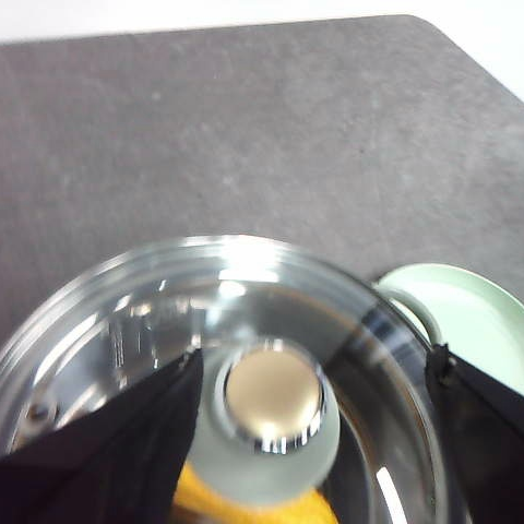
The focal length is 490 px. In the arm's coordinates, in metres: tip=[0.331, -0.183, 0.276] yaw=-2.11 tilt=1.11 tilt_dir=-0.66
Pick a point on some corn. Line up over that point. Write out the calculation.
Corn: at (216, 504)
Going straight down, the gripper lands at: (261, 483)
Offset right in the picture ≈ -0.016 m
Offset up in the picture ≈ -0.007 m
Picture right, in the arm's axes = (cos(yaw), sin(yaw)) = (cos(-2.11), sin(-2.11)) = (-0.513, -0.858)
Picture up, in the arm's axes = (-sin(yaw), cos(yaw)) = (0.858, -0.513)
Move = offset right · picture right + offset up · picture up = -0.016 · (-0.513, -0.858) + (-0.007) · (0.858, -0.513) = (0.002, 0.017) m
Goal = tip + move = (0.331, -0.183) + (0.002, 0.017) = (0.333, -0.166) m
Length of the move = √(0.002² + 0.017²) = 0.017 m
Lined up to begin with (within 0.02 m)? 0.017 < 0.02, so yes
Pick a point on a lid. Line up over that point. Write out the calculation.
Lid: at (233, 360)
Going straight down, the gripper lands at: (261, 483)
Offset right in the picture ≈ -0.018 m
Offset up in the picture ≈ 0.039 m
Picture right, in the arm's axes = (cos(yaw), sin(yaw)) = (cos(-2.11), sin(-2.11)) = (-0.513, -0.858)
Picture up, in the arm's axes = (-sin(yaw), cos(yaw)) = (0.858, -0.513)
Move = offset right · picture right + offset up · picture up = -0.018 · (-0.513, -0.858) + 0.039 · (0.858, -0.513) = (0.043, -0.005) m
Goal = tip + move = (0.331, -0.183) + (0.043, -0.005) = (0.374, -0.188) m
Length of the move = √(0.043² + (-0.005)²) = 0.043 m
Lined up to begin with (within 0.02 m)? 0.043 ≥ 0.02, so no
